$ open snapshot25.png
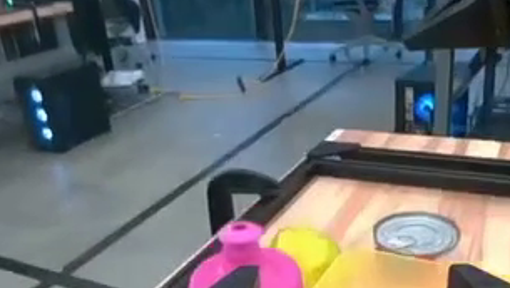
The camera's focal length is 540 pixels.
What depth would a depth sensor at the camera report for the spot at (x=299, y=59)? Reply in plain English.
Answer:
I'd say 5.17 m.
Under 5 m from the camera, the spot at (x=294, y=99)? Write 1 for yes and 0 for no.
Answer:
1
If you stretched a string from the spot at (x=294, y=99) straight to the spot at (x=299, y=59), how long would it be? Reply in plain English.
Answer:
That's roughly 1.13 m.
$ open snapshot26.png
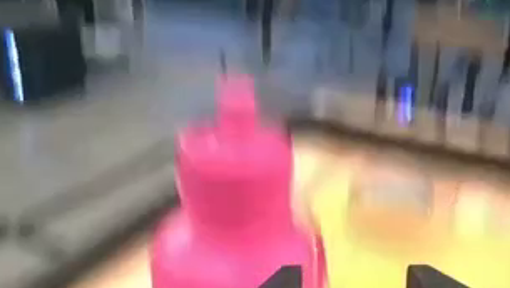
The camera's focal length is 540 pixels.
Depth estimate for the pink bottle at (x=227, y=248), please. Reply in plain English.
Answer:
Looks like 0.22 m.
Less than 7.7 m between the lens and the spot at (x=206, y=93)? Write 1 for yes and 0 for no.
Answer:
1
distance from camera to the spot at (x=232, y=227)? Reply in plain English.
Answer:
It's roughly 0.21 m from the lens.
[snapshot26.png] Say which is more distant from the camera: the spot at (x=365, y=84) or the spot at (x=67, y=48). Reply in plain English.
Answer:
The more distant is the spot at (x=365, y=84).
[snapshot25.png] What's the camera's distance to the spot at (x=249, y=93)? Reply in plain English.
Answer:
The depth is 4.46 m.
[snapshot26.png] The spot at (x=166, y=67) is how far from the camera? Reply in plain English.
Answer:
Roughly 4.70 m.
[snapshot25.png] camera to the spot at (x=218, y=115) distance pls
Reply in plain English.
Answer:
Maybe 3.98 m.
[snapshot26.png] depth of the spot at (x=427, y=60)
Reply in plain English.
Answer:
It's 1.85 m away.
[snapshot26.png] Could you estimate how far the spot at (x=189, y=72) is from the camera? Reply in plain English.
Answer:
Estimated at 4.57 m.
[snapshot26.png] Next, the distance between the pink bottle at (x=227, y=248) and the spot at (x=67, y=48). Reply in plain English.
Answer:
Somewhere around 3.71 m.
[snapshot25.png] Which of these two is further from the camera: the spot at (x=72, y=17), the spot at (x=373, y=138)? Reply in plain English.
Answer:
The spot at (x=72, y=17), by depth.
